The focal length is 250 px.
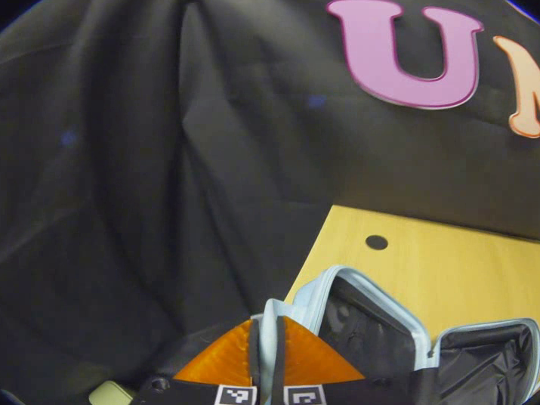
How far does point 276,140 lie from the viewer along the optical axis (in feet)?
2.032

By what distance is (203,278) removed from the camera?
768 millimetres

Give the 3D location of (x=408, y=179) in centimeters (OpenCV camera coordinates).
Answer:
(34.1, -7.0, 52.4)

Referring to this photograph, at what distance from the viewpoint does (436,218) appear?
0.542 metres

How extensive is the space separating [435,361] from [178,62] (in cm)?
88.5

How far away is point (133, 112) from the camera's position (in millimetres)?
479

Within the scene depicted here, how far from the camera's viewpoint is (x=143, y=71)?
1.500ft

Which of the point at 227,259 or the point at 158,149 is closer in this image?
the point at 158,149

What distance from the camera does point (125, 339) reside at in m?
0.528

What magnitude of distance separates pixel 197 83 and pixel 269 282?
2.767 feet

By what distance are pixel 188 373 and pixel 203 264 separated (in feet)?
2.392

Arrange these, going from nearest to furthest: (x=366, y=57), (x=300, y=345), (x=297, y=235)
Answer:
(x=300, y=345) → (x=366, y=57) → (x=297, y=235)

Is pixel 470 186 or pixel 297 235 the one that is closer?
pixel 470 186

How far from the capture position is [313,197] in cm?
69.0

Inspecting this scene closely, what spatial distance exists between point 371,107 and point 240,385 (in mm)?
558

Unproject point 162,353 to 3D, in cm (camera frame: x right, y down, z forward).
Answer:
(-39.7, 61.4, 65.5)

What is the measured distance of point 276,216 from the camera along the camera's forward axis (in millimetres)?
757

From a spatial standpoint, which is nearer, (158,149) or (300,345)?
(300,345)

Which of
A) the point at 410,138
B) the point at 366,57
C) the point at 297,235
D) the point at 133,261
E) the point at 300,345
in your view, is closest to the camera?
the point at 300,345

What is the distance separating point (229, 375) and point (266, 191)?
0.654 m

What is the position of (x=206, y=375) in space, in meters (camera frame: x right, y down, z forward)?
(-0.026, 0.078, 0.071)

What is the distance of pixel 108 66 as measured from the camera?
1.218ft

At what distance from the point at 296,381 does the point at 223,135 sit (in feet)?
2.152
